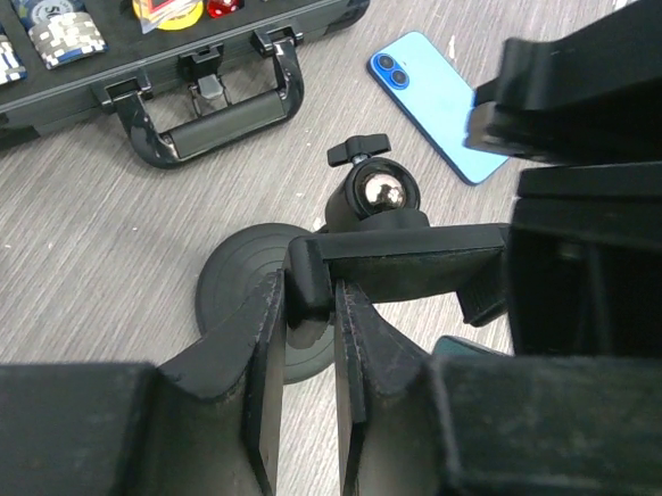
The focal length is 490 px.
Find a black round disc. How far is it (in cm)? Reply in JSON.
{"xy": [247, 256], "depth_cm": 34.5}
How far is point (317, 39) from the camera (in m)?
0.432
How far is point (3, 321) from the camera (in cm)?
30.2
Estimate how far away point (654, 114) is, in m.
0.062
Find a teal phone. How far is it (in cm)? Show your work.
Pixel: (411, 69)
Edge pixels: (390, 45), (496, 168)
Span in pixels = sqrt((496 - 390)^2 + (168 - 45)^2) = 162 px
True span ≈ 14.5 cm
Depth = focal length * true span / span in pixels = 490 * 14.5 / 162 = 43.9 cm
